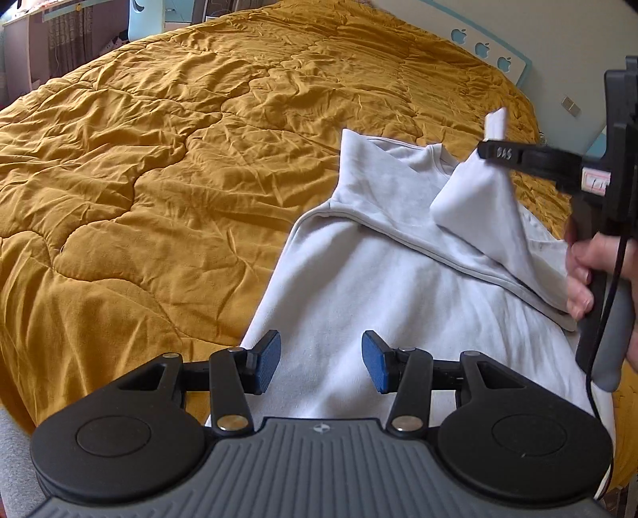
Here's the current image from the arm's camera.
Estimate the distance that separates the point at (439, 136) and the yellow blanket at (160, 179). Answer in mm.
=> 554 millimetres
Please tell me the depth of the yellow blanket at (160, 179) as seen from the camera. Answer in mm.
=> 264 millimetres
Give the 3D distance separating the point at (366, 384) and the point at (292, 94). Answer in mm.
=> 475 millimetres
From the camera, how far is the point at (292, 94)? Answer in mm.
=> 459 millimetres
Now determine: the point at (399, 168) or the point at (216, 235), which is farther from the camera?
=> The point at (399, 168)
